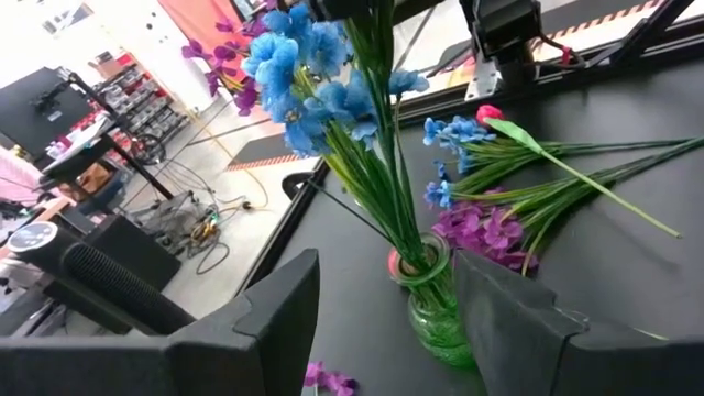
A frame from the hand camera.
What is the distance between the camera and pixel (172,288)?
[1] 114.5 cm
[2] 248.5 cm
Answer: [2]
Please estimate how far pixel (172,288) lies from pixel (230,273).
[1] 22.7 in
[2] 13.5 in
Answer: [1]
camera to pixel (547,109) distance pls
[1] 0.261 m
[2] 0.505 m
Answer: [2]
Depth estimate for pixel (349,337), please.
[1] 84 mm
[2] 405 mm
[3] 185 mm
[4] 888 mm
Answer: [2]
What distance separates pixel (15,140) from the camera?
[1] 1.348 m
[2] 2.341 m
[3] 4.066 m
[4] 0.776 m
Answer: [2]
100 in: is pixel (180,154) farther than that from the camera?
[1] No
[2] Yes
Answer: [2]
